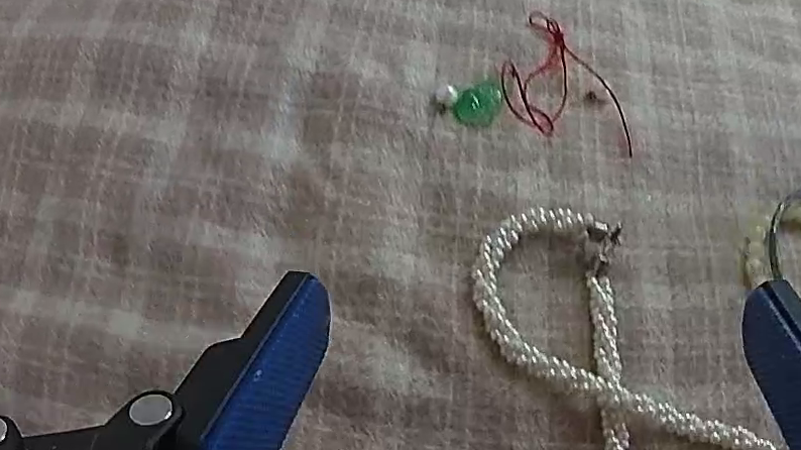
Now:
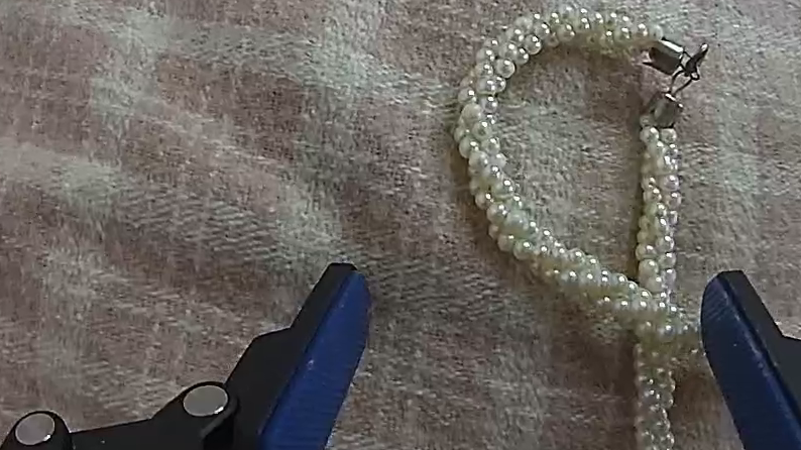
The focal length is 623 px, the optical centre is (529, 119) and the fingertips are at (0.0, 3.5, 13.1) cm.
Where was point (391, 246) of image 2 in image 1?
[443, 367]
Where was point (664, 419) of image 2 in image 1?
out of view
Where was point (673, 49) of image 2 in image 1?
[601, 228]
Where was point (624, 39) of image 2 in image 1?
[570, 226]
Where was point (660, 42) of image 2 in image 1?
[593, 224]
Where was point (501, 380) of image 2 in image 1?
[519, 441]
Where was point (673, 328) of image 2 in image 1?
[620, 399]
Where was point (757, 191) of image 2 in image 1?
[670, 307]
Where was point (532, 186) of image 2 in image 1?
[522, 323]
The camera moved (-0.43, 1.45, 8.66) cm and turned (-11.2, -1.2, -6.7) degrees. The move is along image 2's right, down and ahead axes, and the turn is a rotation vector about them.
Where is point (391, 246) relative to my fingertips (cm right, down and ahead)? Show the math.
Same point in image 1: (443, 367)
Lens distortion: too large to triangulate
Estimated depth ≈ 12.0 cm
Right of the camera = (x − centre x) × depth / focal length = (391 − 529) × 12.0 / 623 = -2.7 cm
Down from the camera = (y − centre y) × depth / focal length = (246 − 119) × 12.0 / 623 = 2.4 cm
From the fingertips = (right, down, depth) − fingertips = (-2.7, 2.4, 12.0) − (0.0, 3.5, 13.1) = (-2.7, -1.1, -1.1) cm
Between the fingers? maybe
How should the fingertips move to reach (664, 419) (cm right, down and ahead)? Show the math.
Same point in image 1: out of view, so can't triangulate
Estimated depth ≈ 12.1 cm
Right of the camera ≈ 2.9 cm
Down from the camera ≈ 6.5 cm
From the fingertips = (right, down, depth) − fingertips = (2.9, 6.5, 12.1) − (0.0, 3.5, 13.1) = (2.9, 3.0, -1.0) cm
Between the fingers? no
